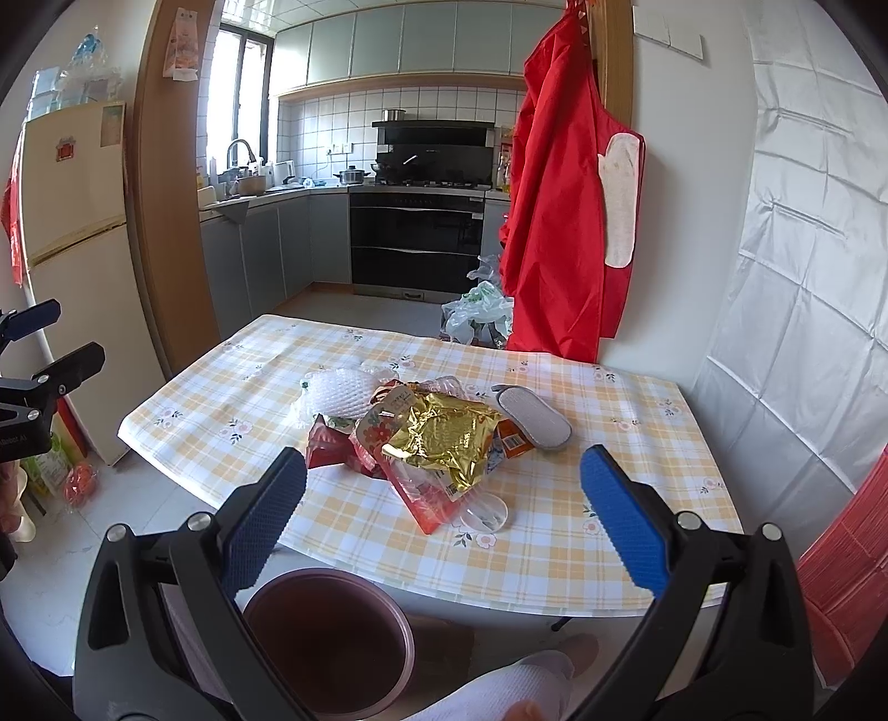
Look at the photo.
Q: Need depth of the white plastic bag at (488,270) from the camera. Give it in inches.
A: ~67 in
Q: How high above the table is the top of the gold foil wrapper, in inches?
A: ~6 in
